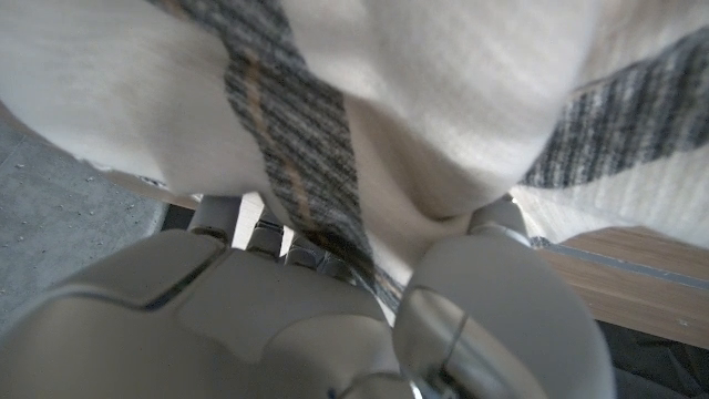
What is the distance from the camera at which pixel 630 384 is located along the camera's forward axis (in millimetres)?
494

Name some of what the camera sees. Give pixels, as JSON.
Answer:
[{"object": "scarf", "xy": [443, 123]}]
